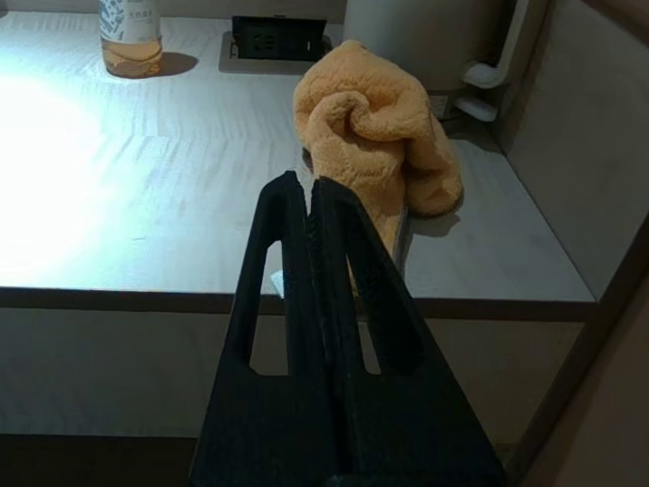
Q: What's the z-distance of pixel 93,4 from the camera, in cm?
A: 74.3 cm
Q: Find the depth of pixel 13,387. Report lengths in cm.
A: 41.7 cm
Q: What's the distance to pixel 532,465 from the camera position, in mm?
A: 551 mm
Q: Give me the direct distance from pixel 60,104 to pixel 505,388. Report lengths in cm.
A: 47.7 cm
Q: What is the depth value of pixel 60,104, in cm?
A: 54.9 cm
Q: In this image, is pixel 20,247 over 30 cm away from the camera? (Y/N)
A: Y
